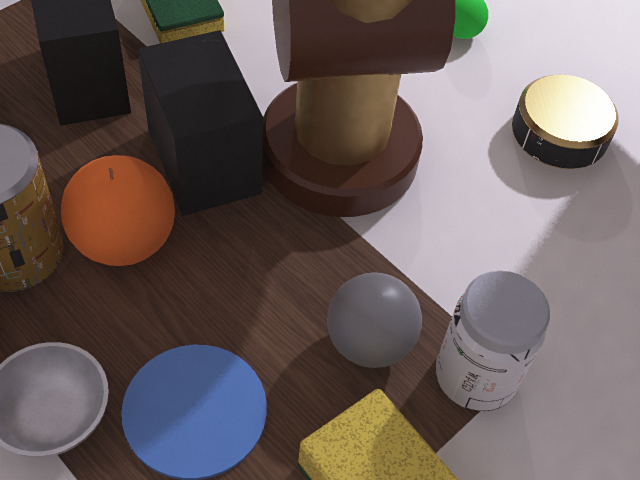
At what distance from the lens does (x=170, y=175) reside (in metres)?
0.717

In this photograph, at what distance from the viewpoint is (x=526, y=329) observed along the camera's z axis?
1.849ft

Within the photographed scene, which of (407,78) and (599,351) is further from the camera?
(407,78)

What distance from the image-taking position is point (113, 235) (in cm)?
63.5

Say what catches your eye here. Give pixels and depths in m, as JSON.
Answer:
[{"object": "can", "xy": [564, 121], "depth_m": 0.757}, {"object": "jar", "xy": [492, 340], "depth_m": 0.559}]

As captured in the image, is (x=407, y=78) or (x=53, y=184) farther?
(x=407, y=78)

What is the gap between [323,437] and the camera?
0.579m

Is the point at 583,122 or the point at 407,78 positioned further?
the point at 407,78

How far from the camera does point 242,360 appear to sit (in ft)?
2.114

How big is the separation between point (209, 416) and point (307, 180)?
0.198 metres

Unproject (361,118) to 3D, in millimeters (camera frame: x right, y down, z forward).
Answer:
(31, -90, 671)

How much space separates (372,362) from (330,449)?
0.235 ft

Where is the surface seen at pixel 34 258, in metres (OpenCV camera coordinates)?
(-0.204, 0.013, 0.647)

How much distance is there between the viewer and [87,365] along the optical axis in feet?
2.024

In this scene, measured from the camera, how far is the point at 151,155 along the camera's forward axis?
2.470 ft

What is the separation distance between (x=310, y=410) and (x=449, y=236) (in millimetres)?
189

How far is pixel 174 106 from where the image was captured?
2.164 ft

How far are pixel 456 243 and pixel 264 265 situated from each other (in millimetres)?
154
